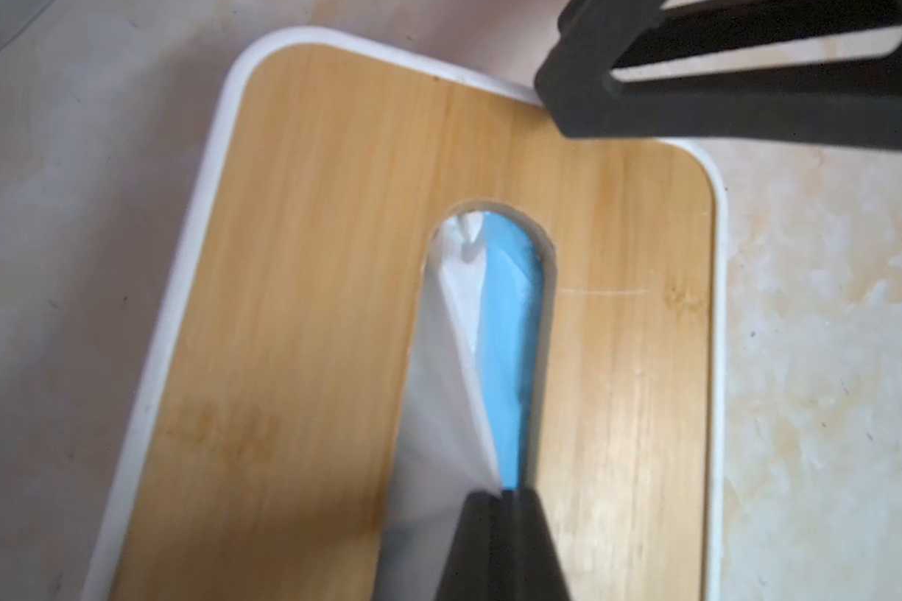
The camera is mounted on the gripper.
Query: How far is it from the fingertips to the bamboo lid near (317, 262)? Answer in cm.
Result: ~5.9 centimeters
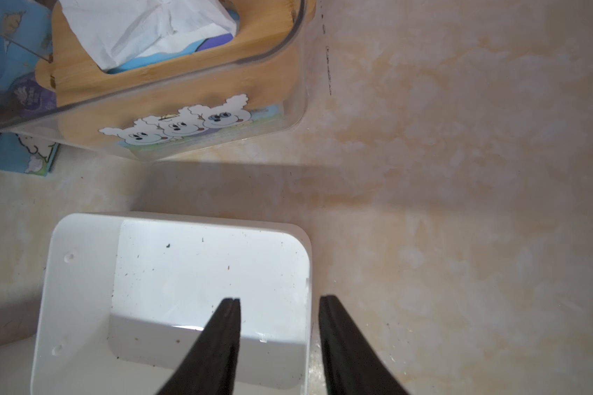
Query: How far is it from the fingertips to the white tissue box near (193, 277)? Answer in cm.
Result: ~13.6 centimeters
